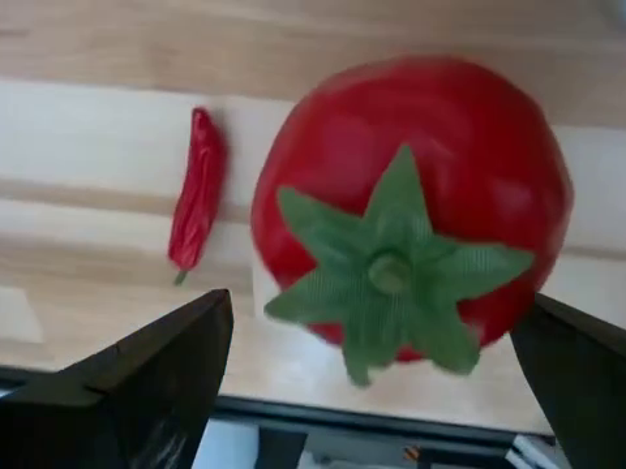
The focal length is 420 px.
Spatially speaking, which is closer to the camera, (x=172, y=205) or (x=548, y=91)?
(x=548, y=91)

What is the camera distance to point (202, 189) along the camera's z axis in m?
0.137

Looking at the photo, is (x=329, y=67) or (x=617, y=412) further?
(x=329, y=67)

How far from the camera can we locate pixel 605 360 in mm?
70

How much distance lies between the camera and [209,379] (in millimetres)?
91

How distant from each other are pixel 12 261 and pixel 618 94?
0.222 m

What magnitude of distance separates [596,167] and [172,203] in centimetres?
13.7

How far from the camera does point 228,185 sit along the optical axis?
143 millimetres

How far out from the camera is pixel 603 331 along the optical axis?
77mm

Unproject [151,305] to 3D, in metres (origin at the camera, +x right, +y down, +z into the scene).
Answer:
(-0.068, 0.030, 0.181)

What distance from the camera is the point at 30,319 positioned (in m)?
0.198

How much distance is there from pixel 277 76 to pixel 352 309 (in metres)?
0.075

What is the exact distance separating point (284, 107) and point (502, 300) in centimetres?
8.1

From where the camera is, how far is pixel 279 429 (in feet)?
0.689

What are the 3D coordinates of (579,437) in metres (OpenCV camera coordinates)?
(0.051, 0.039, 0.077)

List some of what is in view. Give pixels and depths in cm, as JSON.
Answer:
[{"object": "red tomato", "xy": [411, 214], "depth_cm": 7.1}, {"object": "red chili", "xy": [194, 192], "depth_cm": 13.7}]

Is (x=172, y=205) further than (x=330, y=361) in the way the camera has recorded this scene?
No

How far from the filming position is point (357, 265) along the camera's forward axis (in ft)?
0.244
